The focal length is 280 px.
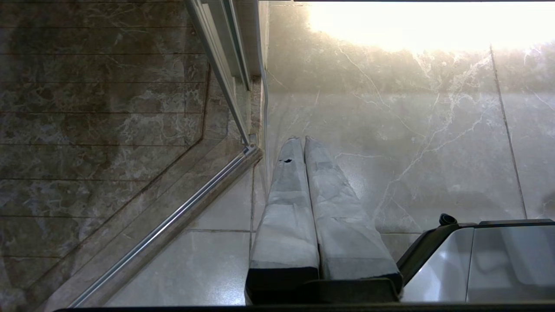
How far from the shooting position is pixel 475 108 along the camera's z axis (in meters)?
0.571

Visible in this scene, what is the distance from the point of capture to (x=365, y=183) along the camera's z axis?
0.547m

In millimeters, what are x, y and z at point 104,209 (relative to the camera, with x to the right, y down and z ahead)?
(-316, 92, 523)

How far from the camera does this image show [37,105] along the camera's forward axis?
1.904ft

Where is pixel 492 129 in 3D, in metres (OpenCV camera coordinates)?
(0.435, -0.060, 0.558)

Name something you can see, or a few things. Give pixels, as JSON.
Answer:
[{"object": "glass door rail", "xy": [173, 220]}]

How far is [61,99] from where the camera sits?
58.4 cm

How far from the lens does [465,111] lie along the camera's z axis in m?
0.570

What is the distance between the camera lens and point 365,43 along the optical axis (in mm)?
625

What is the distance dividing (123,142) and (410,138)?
570 mm

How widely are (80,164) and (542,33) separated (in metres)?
0.992

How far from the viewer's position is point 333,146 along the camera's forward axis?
570mm

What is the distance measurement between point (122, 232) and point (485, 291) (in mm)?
550

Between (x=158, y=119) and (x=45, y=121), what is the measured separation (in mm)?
228

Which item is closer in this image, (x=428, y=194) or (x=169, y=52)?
(x=428, y=194)

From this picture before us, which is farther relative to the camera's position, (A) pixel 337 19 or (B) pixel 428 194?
(A) pixel 337 19

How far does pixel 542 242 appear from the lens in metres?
0.335
